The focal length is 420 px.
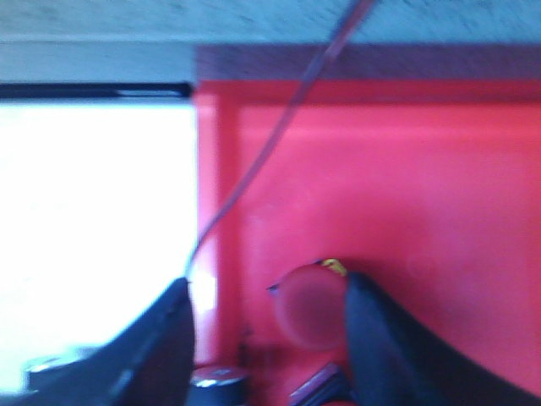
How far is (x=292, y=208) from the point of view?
0.872ft

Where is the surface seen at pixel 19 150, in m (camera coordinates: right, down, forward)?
(-0.162, -0.028, 0.275)

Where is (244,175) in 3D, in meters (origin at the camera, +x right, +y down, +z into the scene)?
(-0.015, -0.011, 0.267)

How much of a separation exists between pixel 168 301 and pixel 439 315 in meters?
0.209

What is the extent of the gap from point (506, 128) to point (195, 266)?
214 mm

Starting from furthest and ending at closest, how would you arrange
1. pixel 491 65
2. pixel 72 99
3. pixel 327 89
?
pixel 72 99 → pixel 327 89 → pixel 491 65

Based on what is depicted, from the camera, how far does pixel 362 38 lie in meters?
0.182

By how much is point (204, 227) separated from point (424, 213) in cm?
13.8

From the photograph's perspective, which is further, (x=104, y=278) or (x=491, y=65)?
(x=104, y=278)

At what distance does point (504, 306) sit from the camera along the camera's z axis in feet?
0.836

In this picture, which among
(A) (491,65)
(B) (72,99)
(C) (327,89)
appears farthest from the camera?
(B) (72,99)

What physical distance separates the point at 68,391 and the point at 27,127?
0.259 metres

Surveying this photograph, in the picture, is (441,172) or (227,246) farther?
(441,172)

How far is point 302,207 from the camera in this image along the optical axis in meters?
0.266

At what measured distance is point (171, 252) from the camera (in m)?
0.264

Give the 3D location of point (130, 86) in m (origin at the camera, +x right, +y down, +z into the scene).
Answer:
(-0.091, -0.070, 0.277)

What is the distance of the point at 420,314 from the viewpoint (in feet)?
0.835

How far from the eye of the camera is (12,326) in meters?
0.259

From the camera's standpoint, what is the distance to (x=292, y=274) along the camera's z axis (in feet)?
0.621

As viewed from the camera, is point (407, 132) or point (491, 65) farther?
point (407, 132)

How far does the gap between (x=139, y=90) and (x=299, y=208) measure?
0.431 feet

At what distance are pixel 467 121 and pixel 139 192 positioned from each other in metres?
0.217

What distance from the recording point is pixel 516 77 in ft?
0.748
